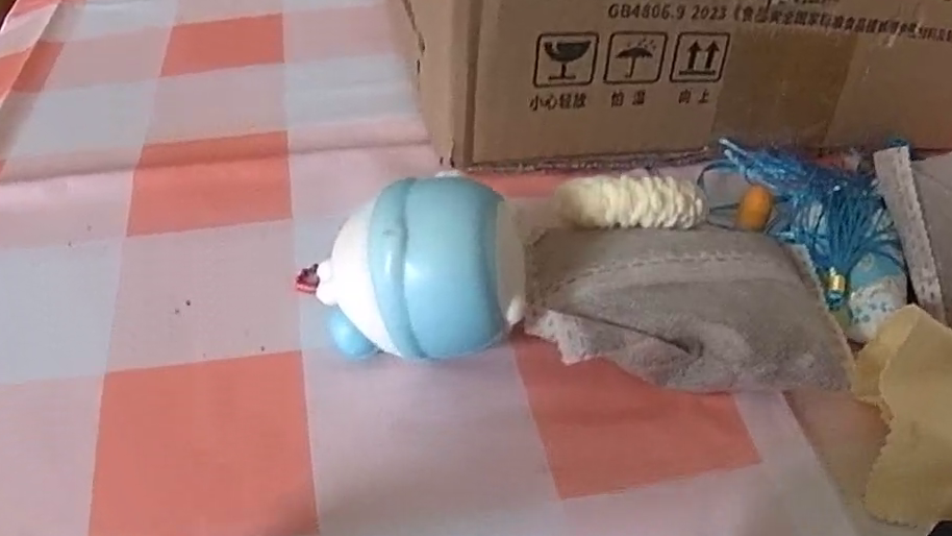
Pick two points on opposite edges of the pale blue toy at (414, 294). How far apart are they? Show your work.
True span ~ 4.3 cm
Endpoints: (400, 181), (422, 359)
Span in pixels = sqrt((422 - 400)**2 + (359 - 181)**2) = 179 px
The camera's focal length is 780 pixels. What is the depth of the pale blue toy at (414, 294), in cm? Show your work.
Depth = focal length * true span / span in pixels = 780 * 4.3 / 179 = 18.7 cm
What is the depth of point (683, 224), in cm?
21.2
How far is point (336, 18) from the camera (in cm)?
34.6
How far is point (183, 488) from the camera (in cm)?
17.8
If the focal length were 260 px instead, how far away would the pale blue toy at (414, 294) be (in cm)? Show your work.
Depth = focal length * true span / span in pixels = 260 * 4.3 / 179 = 6.2 cm
